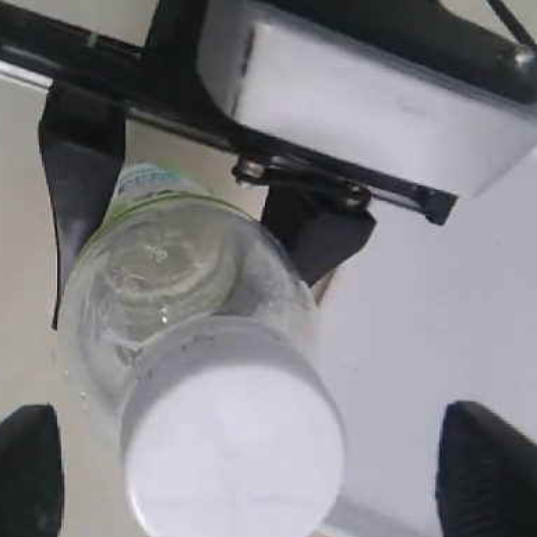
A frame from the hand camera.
Measured from the fingertips, the white tray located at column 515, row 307 is 33 cm away.
